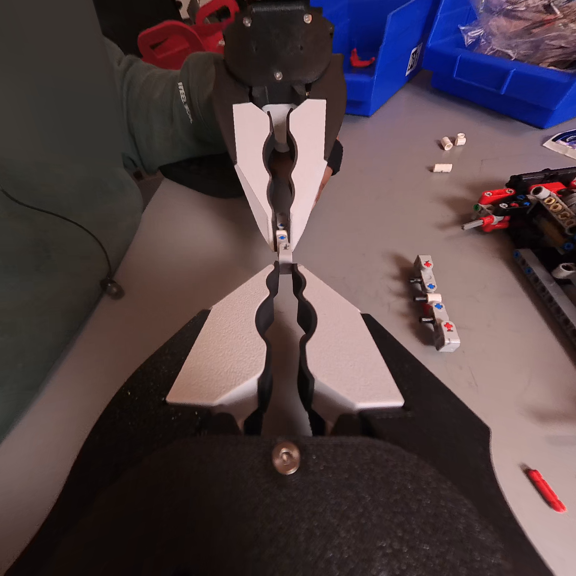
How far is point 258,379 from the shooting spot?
6.9 centimetres

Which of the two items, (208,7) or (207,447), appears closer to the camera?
(207,447)

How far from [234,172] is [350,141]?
164 millimetres

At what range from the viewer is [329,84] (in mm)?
164

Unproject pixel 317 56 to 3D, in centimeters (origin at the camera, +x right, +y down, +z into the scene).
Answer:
(2.0, -15.3, 16.0)

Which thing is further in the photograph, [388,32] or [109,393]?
[388,32]

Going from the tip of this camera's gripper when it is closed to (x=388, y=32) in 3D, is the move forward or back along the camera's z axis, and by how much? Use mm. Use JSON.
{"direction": "forward", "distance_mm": 119}

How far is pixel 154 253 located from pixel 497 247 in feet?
1.035

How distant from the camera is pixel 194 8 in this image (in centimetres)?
339.8

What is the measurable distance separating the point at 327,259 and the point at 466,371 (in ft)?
0.418

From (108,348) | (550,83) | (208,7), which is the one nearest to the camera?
(108,348)

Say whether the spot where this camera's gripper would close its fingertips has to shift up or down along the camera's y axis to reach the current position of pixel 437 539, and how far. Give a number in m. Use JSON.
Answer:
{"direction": "down", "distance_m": 0.056}

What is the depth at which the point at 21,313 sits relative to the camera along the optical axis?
0.174 m

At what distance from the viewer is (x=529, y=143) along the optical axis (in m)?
0.267

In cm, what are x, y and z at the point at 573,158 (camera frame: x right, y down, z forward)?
(28.7, -13.0, 24.3)

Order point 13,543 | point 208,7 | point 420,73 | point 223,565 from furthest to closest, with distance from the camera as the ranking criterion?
point 208,7 > point 420,73 > point 13,543 > point 223,565

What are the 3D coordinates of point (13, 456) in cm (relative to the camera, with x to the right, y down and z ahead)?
(-18.0, 11.1, 15.8)

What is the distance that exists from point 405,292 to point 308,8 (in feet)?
0.676

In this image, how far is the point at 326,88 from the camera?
0.537ft

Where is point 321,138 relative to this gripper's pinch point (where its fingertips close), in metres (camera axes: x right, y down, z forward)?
(0.023, -0.087, 0.012)

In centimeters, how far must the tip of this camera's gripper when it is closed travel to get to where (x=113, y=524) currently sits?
12.8

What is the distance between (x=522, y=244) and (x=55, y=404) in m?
0.368

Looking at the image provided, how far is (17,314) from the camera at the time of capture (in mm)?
173

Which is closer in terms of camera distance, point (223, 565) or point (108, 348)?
point (223, 565)

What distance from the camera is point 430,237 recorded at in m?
0.213

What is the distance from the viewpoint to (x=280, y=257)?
5.91 inches

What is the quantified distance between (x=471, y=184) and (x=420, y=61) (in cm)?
30.9
